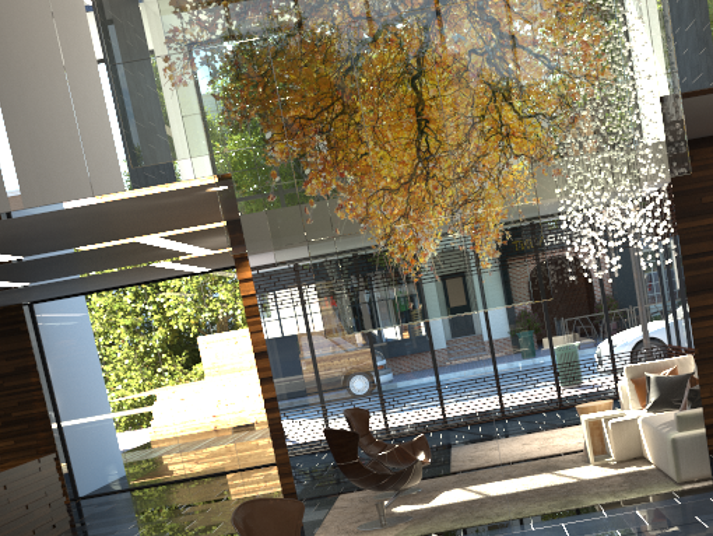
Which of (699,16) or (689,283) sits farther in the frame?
(689,283)

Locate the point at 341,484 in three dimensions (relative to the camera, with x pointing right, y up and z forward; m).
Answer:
(-0.11, -1.45, 8.12)

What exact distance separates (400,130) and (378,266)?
0.77 m

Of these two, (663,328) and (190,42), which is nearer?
(190,42)

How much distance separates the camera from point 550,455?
8013mm

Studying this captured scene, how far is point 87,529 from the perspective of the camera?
1376 centimetres

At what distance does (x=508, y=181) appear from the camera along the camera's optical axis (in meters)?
7.18

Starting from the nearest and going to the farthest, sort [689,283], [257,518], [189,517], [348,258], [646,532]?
[257,518] < [348,258] < [646,532] < [689,283] < [189,517]

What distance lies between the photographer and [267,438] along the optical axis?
56.9 ft

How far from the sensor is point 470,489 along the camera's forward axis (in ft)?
26.4

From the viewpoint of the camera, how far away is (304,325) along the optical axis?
26.8ft

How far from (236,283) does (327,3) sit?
1039cm

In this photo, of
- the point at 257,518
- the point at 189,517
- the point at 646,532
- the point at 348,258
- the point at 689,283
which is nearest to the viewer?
the point at 257,518

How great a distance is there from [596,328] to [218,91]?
2788 millimetres

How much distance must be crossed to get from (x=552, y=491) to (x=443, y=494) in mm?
744

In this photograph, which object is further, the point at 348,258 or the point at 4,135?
the point at 4,135

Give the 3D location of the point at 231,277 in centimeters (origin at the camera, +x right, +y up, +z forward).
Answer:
(-172, -17, 1745)

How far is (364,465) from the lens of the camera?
811 centimetres

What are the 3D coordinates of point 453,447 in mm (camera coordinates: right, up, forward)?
(644, -1184, 8068)

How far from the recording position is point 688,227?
1086 centimetres

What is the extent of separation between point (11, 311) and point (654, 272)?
11481 millimetres

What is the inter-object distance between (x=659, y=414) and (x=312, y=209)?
8.84 feet

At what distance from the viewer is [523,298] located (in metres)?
7.15
